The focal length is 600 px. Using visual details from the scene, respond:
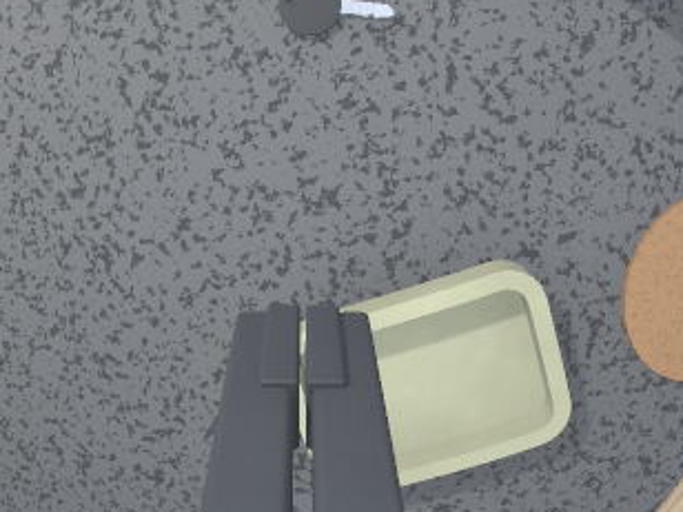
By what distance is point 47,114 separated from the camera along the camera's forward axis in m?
0.25

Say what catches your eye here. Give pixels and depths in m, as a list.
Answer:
- tray (464, 369): 0.262 m
- key (320, 5): 0.231 m

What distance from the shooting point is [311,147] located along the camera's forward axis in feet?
0.81

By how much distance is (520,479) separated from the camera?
0.906 ft

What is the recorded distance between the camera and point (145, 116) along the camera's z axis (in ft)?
0.82

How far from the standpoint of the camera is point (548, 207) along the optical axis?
24.6 cm

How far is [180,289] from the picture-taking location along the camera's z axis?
0.27m

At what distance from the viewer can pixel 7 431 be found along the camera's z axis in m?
0.30

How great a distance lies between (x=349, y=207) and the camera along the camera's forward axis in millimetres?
253
